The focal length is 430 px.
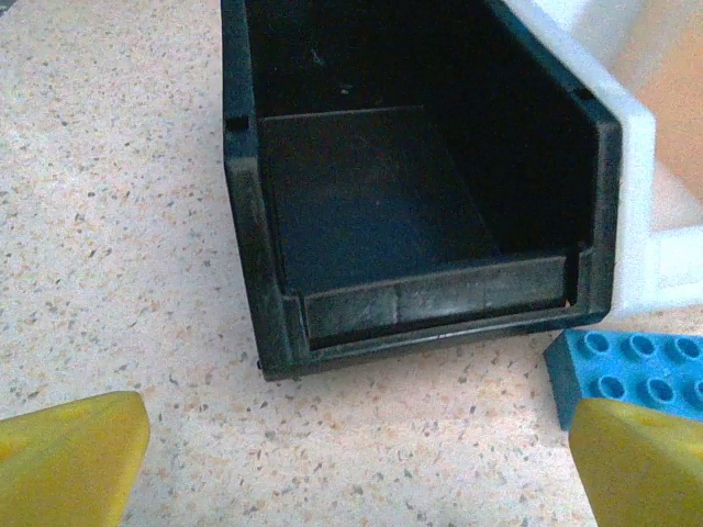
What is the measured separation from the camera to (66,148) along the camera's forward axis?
0.233 m

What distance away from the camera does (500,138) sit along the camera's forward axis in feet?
0.609

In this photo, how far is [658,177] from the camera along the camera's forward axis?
0.758 ft

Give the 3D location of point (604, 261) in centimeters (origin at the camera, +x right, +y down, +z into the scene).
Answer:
(8.4, 0.0, 14.0)

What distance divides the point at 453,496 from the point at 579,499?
42 millimetres

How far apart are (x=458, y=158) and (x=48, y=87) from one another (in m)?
0.258

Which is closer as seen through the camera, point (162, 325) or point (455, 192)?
point (162, 325)

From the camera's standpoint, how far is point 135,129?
0.245 m

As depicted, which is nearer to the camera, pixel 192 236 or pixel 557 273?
pixel 557 273

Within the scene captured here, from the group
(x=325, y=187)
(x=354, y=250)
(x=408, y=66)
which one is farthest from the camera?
(x=408, y=66)

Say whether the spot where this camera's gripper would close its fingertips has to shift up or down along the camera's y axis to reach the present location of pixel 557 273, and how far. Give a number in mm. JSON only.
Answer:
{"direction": "up", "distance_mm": 31}

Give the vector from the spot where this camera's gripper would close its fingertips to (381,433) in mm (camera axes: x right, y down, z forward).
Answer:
(9, 25, 56)

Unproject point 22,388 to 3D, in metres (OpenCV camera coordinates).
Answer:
(-0.119, 0.045, 0.153)

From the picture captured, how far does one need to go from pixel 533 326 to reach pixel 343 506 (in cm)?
8.5

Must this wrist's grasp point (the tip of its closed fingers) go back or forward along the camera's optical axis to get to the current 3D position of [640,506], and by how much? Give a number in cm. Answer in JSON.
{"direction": "back", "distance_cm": 2.1}

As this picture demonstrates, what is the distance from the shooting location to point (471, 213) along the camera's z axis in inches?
8.33

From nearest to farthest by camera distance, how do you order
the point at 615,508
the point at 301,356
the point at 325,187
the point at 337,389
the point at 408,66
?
the point at 615,508 < the point at 301,356 < the point at 337,389 < the point at 325,187 < the point at 408,66

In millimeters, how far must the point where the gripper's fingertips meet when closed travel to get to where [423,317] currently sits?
50

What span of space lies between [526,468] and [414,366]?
5.1 cm

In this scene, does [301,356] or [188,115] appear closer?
[301,356]

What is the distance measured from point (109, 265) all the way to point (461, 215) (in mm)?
165

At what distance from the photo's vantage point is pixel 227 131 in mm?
121

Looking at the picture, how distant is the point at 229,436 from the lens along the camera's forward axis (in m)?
0.146

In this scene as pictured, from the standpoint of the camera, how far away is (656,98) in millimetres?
245

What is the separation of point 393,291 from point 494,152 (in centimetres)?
9.8

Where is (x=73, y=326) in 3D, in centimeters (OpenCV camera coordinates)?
(-11.1, 2.5, 16.9)

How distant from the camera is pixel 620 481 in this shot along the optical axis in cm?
7.7
